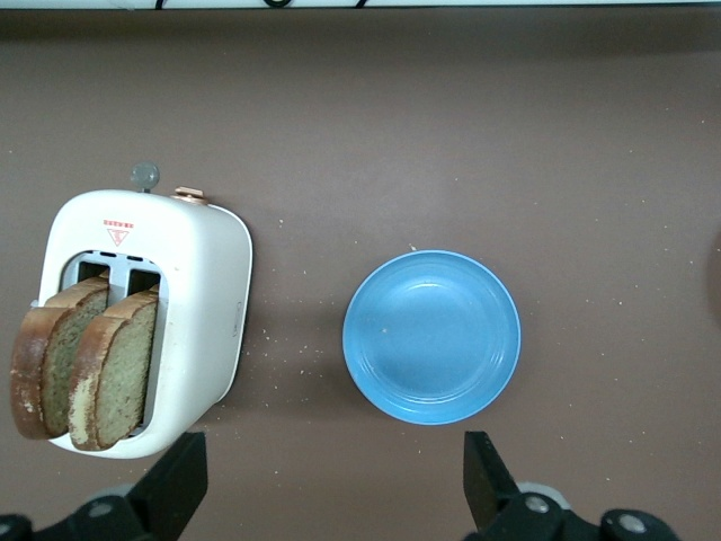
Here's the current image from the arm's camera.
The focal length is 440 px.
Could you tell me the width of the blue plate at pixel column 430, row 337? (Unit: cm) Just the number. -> 20.0
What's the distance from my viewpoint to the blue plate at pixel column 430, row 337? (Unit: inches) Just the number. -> 19.9
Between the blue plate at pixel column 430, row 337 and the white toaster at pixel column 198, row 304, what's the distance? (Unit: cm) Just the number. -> 26.3
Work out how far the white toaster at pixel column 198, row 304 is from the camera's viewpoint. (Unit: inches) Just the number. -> 14.2
